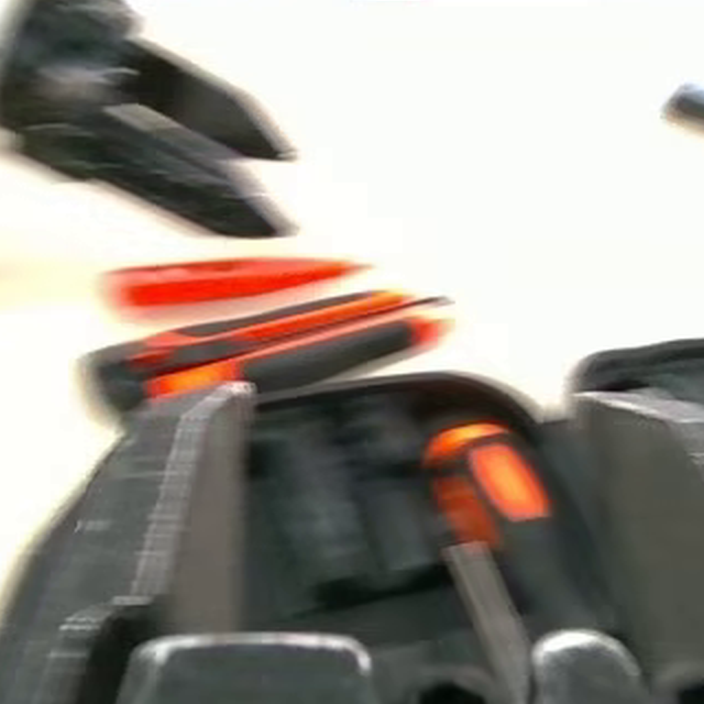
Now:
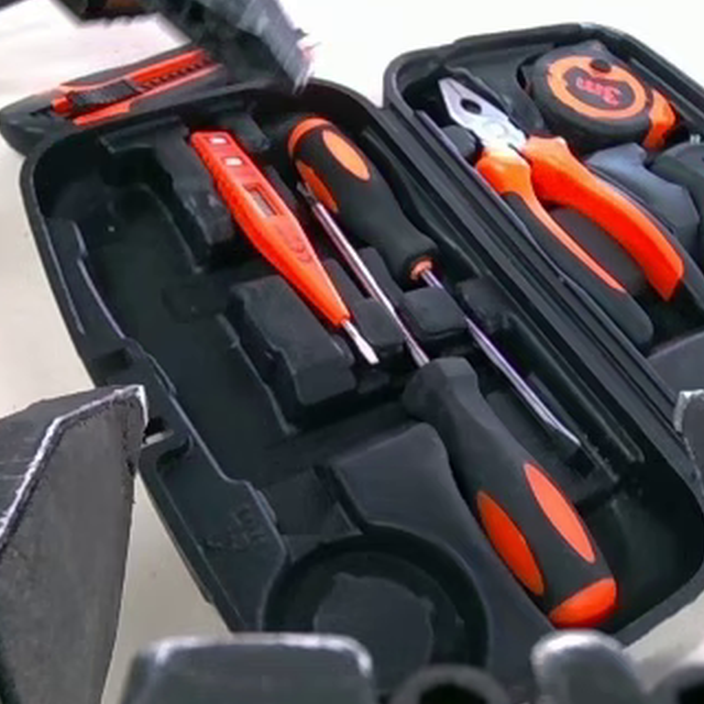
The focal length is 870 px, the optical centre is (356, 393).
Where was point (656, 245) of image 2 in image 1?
out of view
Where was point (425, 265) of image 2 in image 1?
hidden
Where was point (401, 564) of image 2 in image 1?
out of view
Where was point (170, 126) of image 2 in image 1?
[304, 414]
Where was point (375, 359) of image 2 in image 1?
out of view
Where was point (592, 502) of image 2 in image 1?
out of view
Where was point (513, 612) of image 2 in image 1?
out of view
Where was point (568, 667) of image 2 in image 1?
on the gripper
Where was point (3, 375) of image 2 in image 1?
out of view
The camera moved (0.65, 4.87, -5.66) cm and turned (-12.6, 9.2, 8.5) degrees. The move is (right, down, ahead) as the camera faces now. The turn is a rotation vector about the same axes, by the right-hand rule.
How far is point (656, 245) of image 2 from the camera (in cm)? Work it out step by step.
Match in image 1: out of view, so can't triangulate
Estimated depth ≈ 28.3 cm
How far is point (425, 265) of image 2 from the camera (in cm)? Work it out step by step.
Match in image 1: hidden, so can't triangulate
Estimated depth ≈ 27.5 cm
